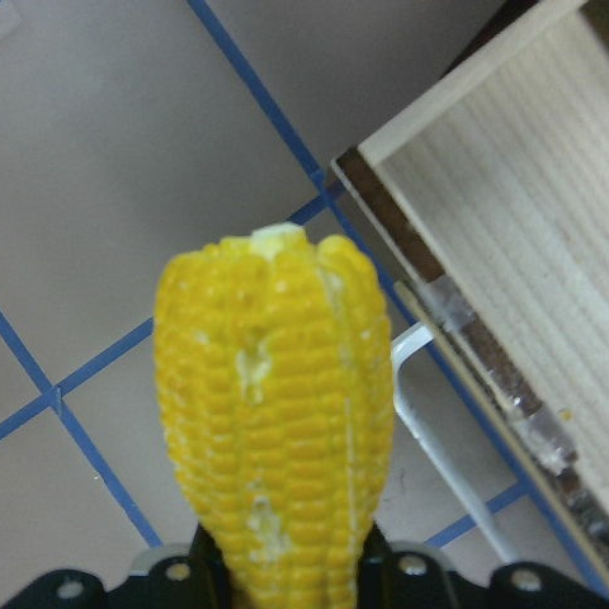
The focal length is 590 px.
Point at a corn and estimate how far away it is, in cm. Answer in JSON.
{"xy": [274, 364], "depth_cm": 10.7}
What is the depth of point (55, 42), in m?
0.410
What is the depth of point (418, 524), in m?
0.443
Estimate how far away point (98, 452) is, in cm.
44.8
